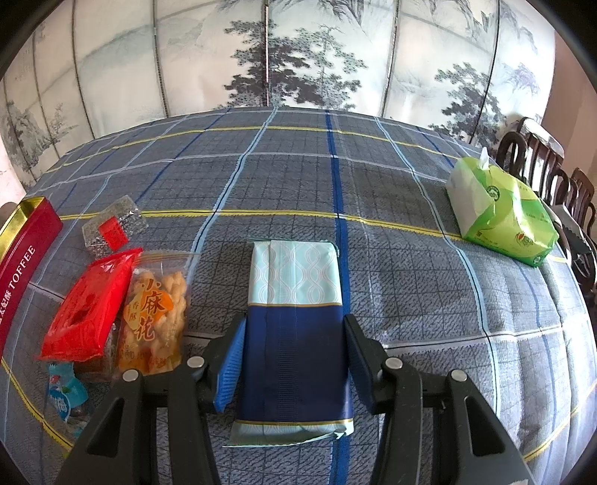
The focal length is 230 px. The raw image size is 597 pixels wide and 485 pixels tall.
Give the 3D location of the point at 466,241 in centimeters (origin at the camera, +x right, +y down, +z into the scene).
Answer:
(16.5, -1.6, 17.4)

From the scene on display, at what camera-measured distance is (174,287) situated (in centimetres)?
12.2

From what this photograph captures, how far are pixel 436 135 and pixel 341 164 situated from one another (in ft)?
1.13

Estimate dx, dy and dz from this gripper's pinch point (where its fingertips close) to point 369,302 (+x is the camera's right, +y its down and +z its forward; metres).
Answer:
(0.046, -0.009, 0.006)

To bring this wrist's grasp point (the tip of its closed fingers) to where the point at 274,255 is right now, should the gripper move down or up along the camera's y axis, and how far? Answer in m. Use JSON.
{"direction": "up", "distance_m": 0.038}

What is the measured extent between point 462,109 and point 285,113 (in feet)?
3.07

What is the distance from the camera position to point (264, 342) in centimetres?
10.2

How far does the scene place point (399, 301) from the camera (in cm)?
13.5

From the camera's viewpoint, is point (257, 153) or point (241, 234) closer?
point (241, 234)

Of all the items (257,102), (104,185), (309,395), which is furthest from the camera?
(257,102)

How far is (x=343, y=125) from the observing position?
0.34 metres

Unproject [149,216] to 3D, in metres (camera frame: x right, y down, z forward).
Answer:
(-0.138, -0.040, 0.184)

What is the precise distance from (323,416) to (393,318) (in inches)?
2.94

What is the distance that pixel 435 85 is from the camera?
2.057ft

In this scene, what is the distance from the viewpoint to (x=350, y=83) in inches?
27.45

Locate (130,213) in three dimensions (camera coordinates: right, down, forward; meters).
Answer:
(-0.138, -0.037, 0.154)

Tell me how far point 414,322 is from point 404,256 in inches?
2.16

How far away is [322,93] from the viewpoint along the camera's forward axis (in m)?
0.74

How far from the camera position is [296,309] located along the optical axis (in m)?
0.11

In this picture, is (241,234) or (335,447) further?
(241,234)

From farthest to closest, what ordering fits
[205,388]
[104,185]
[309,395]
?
[104,185], [309,395], [205,388]

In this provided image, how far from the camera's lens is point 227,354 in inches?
3.12

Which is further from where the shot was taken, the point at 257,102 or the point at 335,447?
the point at 257,102

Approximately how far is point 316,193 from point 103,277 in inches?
7.50

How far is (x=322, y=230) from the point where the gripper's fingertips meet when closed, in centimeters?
7.6

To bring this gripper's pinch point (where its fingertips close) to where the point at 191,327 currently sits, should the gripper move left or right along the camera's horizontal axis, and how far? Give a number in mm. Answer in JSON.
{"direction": "left", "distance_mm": 62}

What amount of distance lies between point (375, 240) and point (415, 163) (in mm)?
185
